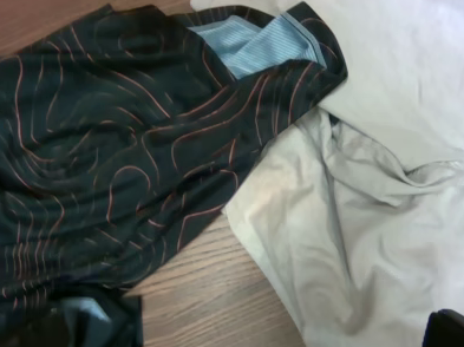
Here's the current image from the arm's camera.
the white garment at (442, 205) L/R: Right.
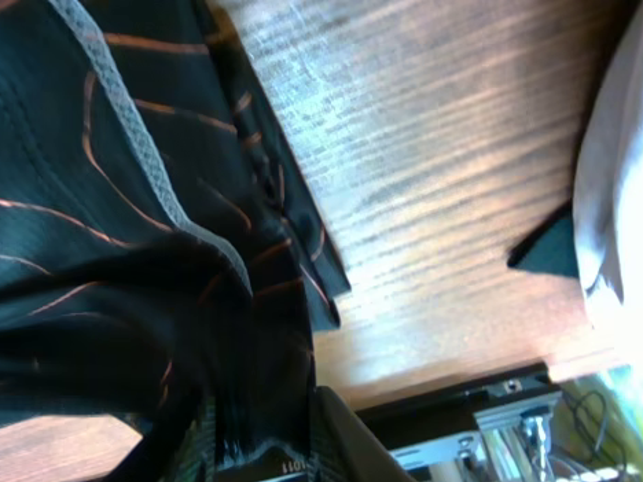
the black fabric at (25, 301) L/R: Left.
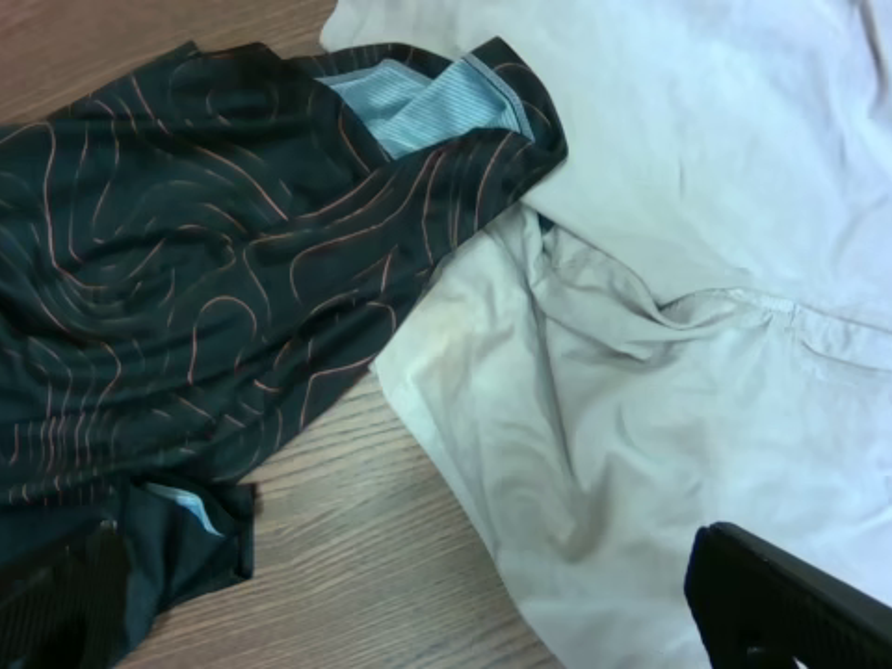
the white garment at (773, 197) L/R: Right.
